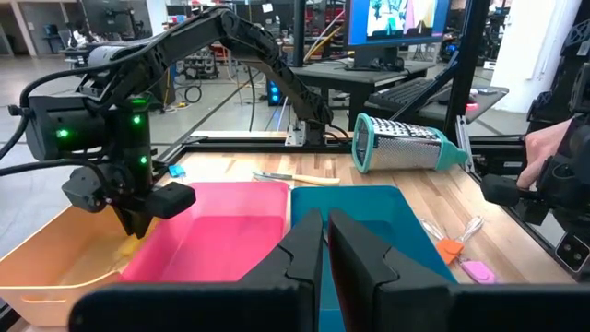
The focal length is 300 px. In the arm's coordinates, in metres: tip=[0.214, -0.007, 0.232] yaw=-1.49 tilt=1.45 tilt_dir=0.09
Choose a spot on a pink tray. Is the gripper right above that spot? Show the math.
Pink tray: at (206, 245)
Spot straight below the gripper: below the image
Offset right in the image ~ -0.162 m
Offset up in the image ~ 0.270 m
Image right, in the arm's axes = (cos(yaw), sin(yaw)) = (cos(-1.49), sin(-1.49)) = (0.081, -0.997)
Image up, in the arm's axes = (-sin(yaw), cos(yaw)) = (0.997, 0.081)
Move = offset right * image right + offset up * image up = -0.162 * (0.081, -0.997) + 0.270 * (0.997, 0.081) = (0.256, 0.183) m
Goal = tip + move = (0.214, -0.007) + (0.256, 0.183) = (0.470, 0.176) m
Length of the move = sqrt(0.256**2 + 0.183**2) = 0.315 m
Lined up (within 0.02 m)? 0.315 >= 0.02, so no
